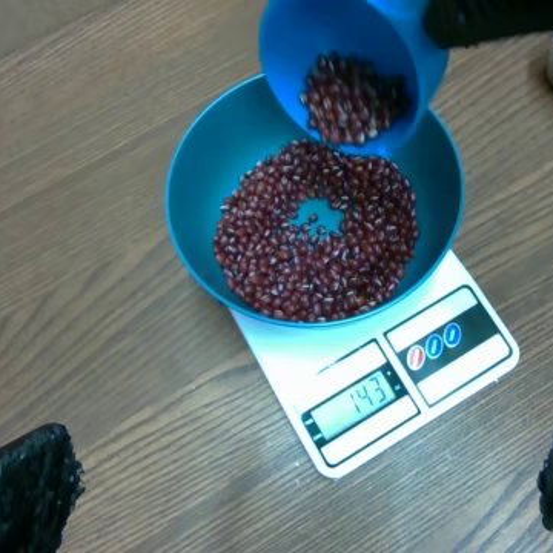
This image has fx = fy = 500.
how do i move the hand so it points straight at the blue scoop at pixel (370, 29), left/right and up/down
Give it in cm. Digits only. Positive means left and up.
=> -2.3, +7.4
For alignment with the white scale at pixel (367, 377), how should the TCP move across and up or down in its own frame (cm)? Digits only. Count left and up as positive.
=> -3.1, -12.7
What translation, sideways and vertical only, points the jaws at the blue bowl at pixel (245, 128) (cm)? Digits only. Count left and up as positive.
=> +4.9, +1.7
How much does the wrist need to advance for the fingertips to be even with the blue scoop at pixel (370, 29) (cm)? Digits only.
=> 17.3
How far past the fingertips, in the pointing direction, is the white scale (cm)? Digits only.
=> 19.0
